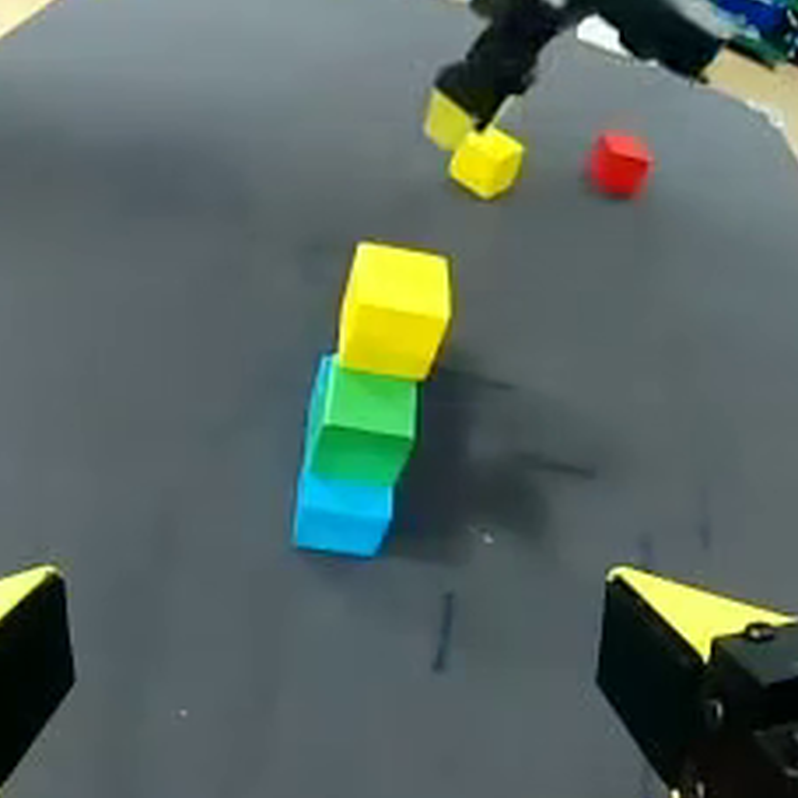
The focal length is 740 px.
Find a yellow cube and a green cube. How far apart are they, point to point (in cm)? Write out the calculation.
Yellow cube: pixel (397, 285), depth ≈ 23.3 cm
Green cube: pixel (358, 414), depth ≈ 23.3 cm
Offset in the image plane ≈ 4.3 cm
Depth offset = 23.3 - 23.3 = 0.0 cm
Total distance = √(offset in the image plane² + depth offset²) = √(4.3² + 0.0²) = 4.3 cm
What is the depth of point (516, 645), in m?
0.245
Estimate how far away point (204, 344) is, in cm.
31.8
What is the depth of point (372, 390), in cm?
24.0
